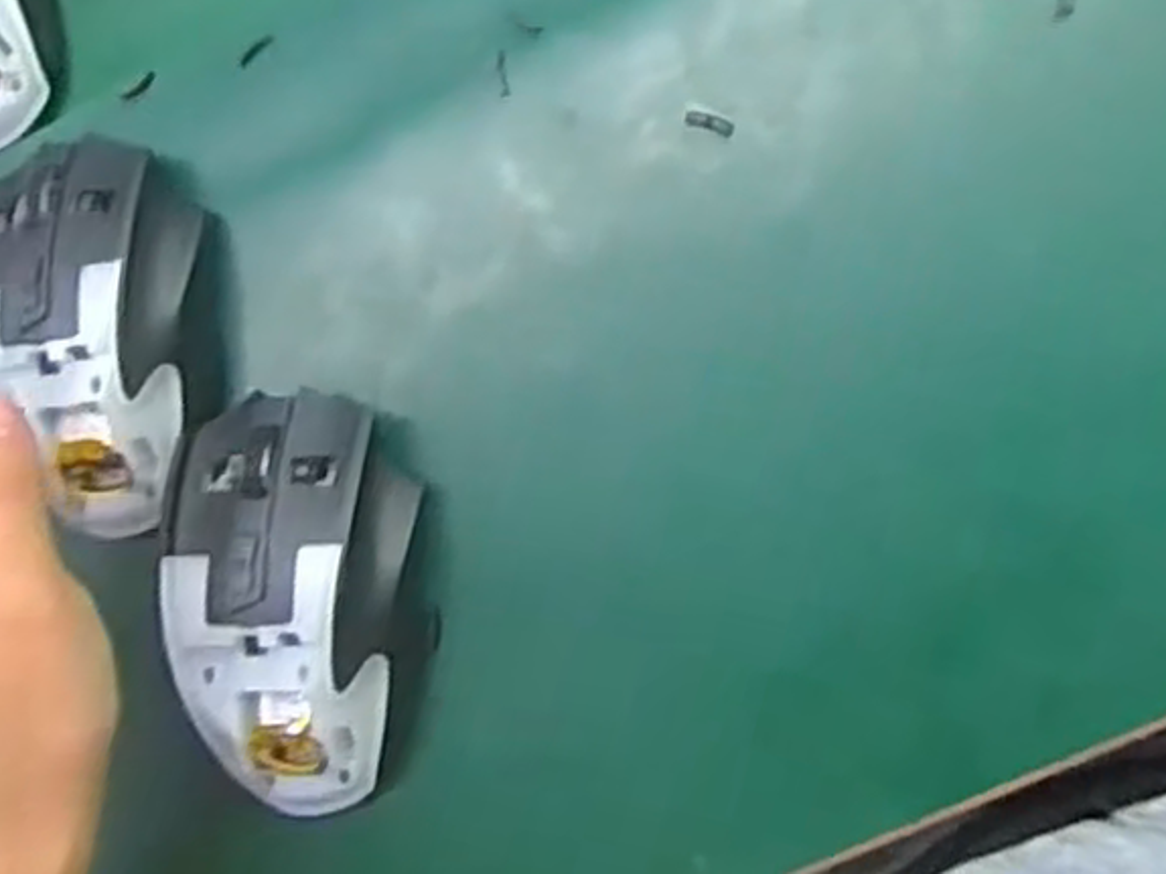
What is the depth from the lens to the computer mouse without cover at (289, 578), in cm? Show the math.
Edges: (341, 395), (279, 813)
Real span across the line of sight ≈ 11.8 cm
Span in pixels = √((341 - 279)² + (813 - 395)²) = 423 px
Focal length ≈ 1390 px
Depth = focal length · real span / span in pixels = 1390 · 11.8 / 423 = 38.8 cm
